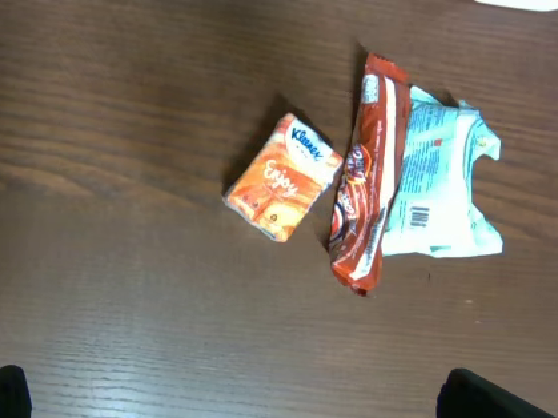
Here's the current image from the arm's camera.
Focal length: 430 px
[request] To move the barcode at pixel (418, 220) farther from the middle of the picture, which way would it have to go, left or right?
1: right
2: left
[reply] 1
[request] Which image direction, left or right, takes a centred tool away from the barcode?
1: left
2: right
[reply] 1
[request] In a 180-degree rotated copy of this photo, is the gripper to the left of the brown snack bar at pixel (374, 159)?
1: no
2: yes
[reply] 1
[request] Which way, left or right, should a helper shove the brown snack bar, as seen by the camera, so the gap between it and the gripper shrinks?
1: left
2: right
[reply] 1
